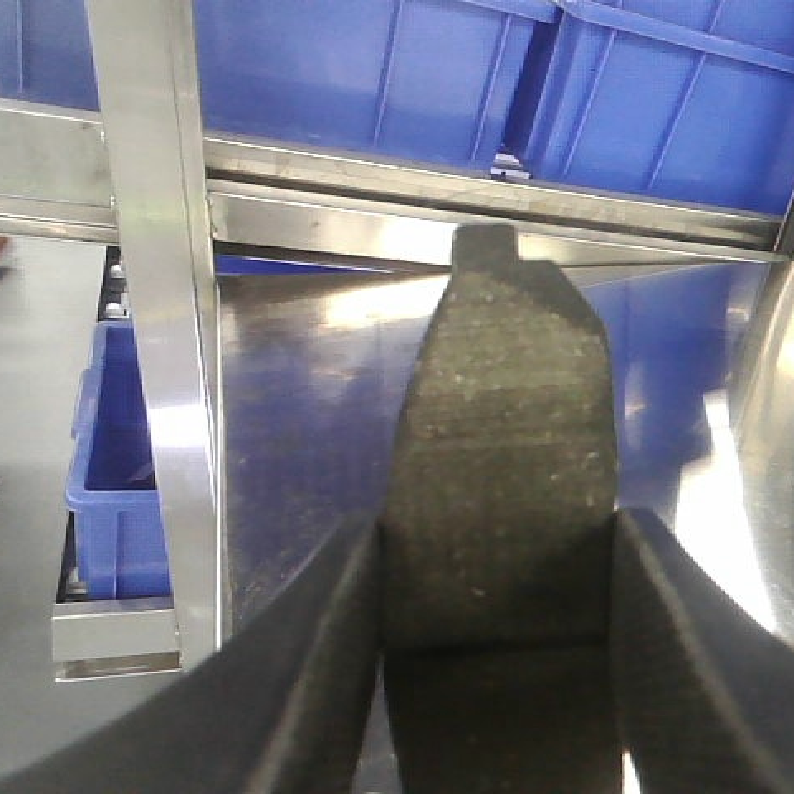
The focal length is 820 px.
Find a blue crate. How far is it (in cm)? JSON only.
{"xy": [113, 497], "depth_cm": 84.2}
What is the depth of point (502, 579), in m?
0.117
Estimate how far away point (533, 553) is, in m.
0.117
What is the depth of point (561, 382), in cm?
11.7
